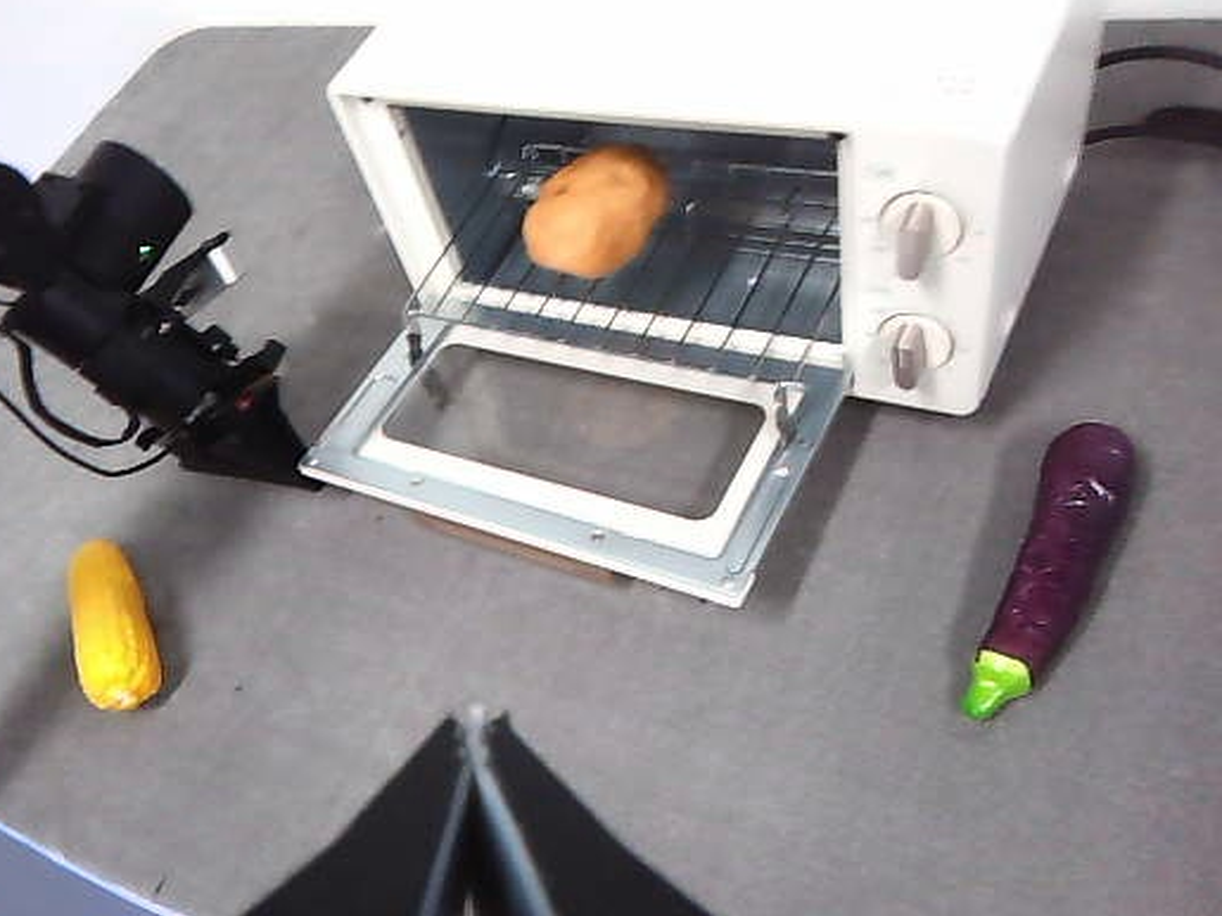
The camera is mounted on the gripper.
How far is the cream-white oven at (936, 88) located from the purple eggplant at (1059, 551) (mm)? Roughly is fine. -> ~219 millimeters
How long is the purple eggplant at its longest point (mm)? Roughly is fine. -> ~150 millimeters
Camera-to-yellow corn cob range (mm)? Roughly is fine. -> ~643 millimeters
